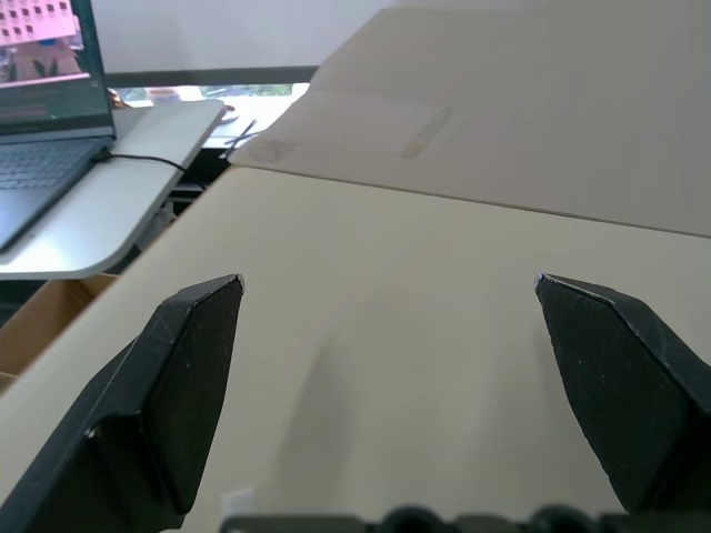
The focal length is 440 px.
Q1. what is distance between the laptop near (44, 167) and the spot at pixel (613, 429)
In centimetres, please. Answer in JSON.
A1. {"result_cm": 64.5}

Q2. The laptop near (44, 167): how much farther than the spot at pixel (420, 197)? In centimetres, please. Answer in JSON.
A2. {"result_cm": 31.8}

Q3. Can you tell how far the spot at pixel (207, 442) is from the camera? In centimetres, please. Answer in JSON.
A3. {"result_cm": 7.7}

